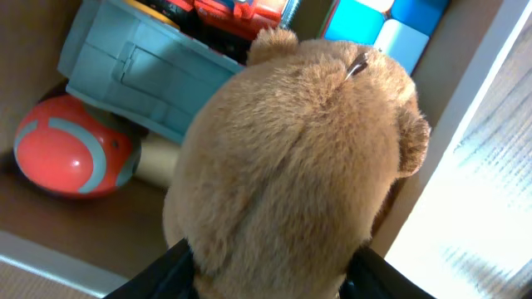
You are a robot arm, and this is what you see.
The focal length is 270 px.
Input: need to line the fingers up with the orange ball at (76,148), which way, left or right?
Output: Left
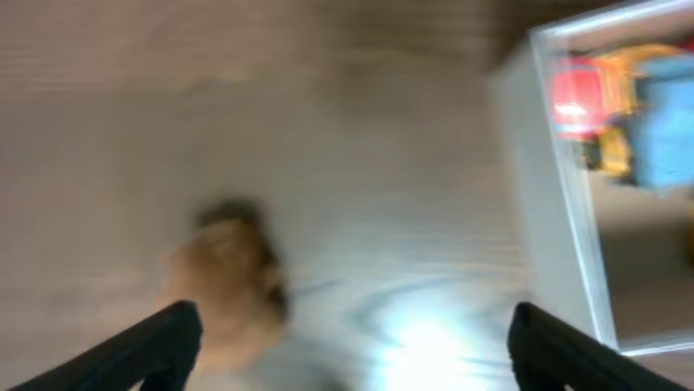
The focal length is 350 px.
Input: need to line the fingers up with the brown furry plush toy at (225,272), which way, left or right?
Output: Left
